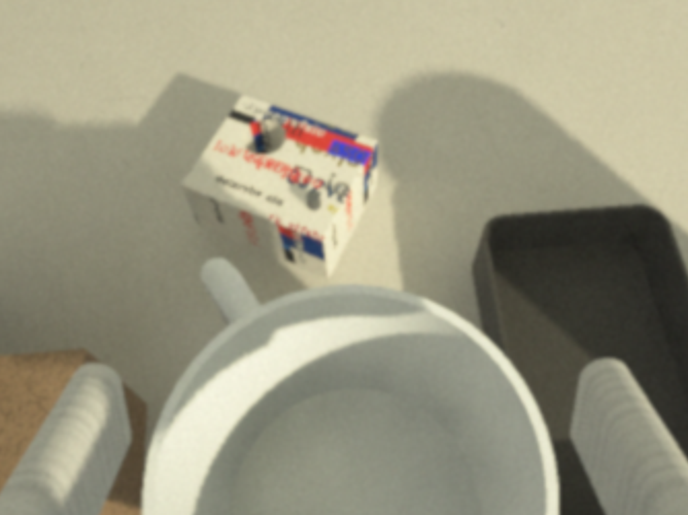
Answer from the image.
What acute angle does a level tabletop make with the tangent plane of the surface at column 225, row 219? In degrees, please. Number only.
90
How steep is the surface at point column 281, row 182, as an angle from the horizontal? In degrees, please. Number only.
0
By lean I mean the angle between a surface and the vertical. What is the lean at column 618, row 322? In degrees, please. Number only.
90
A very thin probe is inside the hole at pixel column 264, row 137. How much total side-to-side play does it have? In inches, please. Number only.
0.7
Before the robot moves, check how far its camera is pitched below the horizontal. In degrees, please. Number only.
63
